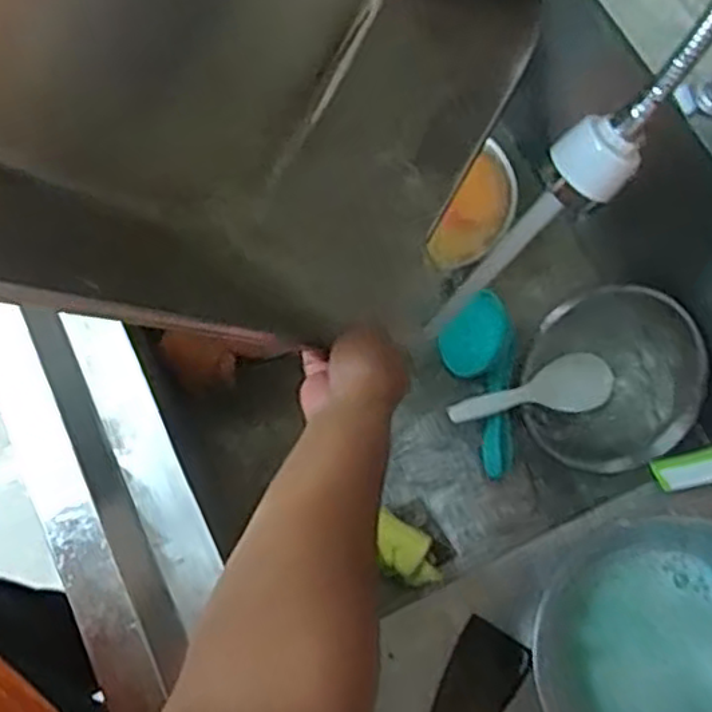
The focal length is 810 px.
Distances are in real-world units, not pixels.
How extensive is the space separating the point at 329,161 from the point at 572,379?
38.3 centimetres

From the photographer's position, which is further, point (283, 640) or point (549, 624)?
point (549, 624)

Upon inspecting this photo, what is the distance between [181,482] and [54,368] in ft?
0.814

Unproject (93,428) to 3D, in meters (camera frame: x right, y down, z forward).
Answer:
(-0.193, 0.053, 0.596)

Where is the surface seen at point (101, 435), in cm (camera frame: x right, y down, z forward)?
(-18.6, 5.8, 59.5)

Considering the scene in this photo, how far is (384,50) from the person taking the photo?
0.673m

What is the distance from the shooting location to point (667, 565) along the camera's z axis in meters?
0.561

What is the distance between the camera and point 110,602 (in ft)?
1.813

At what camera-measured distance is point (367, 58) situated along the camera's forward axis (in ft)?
2.216

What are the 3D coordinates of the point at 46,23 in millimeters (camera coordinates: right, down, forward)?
(-230, -247, 604)

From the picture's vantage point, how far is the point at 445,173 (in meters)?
0.642

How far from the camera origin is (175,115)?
26.59 inches

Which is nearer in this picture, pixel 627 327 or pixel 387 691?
pixel 387 691

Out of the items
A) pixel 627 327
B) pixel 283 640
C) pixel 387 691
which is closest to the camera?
pixel 283 640

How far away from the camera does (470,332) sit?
91.0 cm

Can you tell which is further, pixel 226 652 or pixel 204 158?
pixel 204 158

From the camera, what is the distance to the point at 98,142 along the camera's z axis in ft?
2.171

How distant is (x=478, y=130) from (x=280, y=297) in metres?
0.205

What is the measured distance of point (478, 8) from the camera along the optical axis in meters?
0.642

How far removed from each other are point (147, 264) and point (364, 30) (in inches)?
10.75

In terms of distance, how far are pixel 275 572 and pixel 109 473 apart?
215 millimetres

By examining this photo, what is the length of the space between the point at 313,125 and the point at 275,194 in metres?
0.070

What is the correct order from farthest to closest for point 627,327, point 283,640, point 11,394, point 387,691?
1. point 11,394
2. point 627,327
3. point 387,691
4. point 283,640
